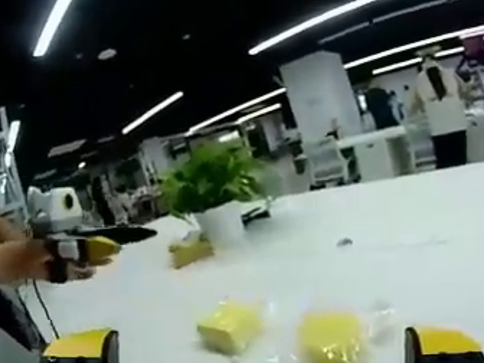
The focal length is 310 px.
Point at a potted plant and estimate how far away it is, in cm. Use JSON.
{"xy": [208, 186], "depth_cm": 89.4}
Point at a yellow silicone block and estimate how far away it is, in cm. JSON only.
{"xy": [330, 334], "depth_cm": 33.1}
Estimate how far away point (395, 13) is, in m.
4.242
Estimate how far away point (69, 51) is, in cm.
275.9
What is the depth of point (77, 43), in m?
2.704
